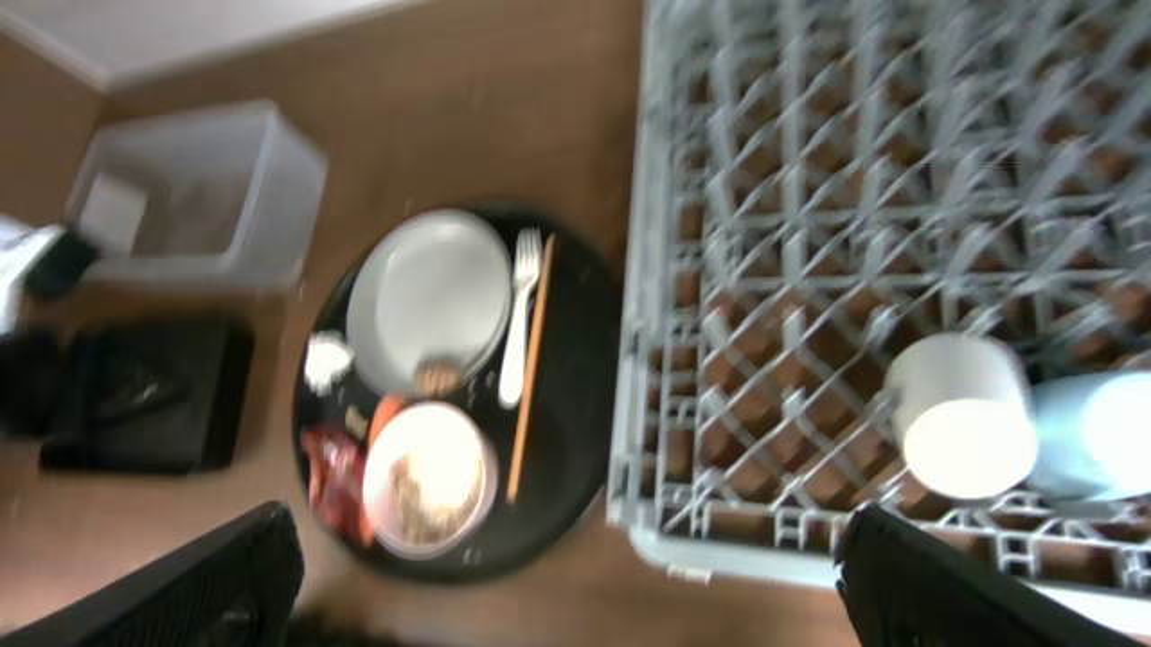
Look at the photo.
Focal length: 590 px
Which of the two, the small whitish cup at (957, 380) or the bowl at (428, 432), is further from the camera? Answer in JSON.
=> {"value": "bowl"}
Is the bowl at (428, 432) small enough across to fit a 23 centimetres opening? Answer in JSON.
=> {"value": true}
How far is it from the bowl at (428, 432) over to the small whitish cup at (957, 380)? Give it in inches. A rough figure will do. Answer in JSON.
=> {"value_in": 16}
